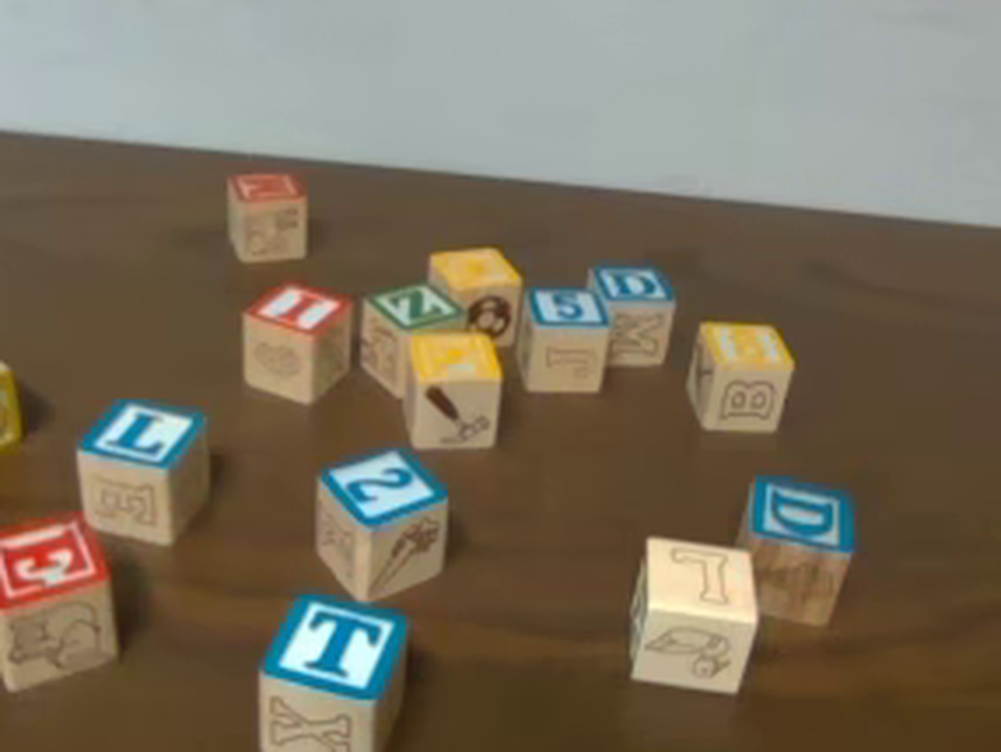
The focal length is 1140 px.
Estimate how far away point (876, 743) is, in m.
0.32
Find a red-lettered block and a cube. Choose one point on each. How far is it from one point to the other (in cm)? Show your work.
Red-lettered block: pixel (40, 564), depth ≈ 29.7 cm
Cube: pixel (330, 687), depth ≈ 27.2 cm
Difference across the image ≈ 8.4 cm
Depth difference = 29.7 - 27.2 = 2.5 cm
Total distance = √(difference across the image² + depth difference²) = √(8.4² + 2.5²) = 8.8 cm
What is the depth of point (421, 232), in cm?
56.0
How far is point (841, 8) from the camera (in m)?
0.58
